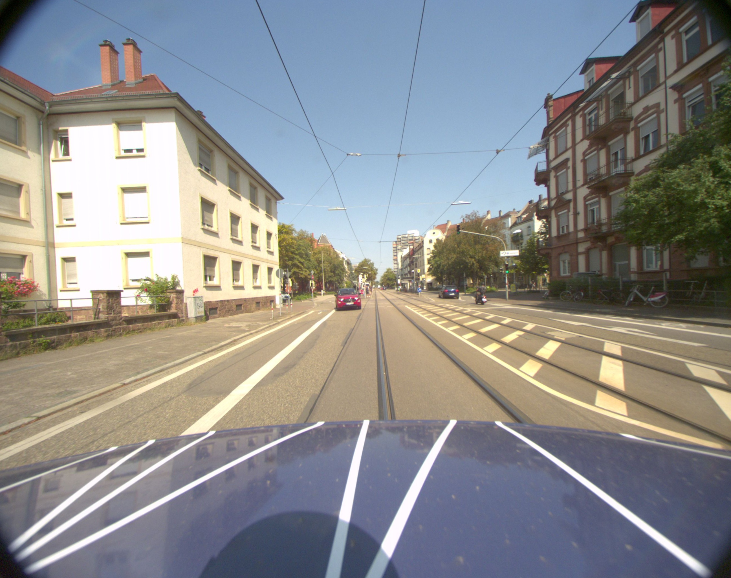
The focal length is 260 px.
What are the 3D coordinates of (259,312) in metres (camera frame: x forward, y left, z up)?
(19.04, 7.95, -1.51)

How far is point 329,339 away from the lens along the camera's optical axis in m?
8.38

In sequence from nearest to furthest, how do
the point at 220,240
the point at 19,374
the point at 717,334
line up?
the point at 19,374
the point at 717,334
the point at 220,240

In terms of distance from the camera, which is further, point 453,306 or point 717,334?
point 453,306

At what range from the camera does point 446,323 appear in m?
11.9

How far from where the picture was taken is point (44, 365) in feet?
20.2

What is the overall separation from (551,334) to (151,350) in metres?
12.4

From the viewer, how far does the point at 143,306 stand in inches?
466

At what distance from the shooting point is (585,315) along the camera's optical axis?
12.1 metres

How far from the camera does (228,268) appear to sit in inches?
615

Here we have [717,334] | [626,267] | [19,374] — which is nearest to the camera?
[19,374]

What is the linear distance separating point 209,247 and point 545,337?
51.3 ft

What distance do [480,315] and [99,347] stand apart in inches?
613

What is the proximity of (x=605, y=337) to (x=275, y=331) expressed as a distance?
1169 cm

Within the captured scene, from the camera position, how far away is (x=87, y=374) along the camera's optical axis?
5525mm

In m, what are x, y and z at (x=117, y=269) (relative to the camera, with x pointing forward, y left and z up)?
(11.84, 11.52, 1.04)

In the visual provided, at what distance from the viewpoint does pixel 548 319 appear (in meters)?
11.6

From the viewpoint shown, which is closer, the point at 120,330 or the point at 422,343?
the point at 422,343

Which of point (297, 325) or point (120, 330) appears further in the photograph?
point (297, 325)

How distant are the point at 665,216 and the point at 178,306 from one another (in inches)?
849

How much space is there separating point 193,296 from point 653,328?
1846 centimetres

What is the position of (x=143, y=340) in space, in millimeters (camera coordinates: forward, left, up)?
(9168, 7980, -1719)

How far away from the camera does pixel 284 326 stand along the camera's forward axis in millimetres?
12694
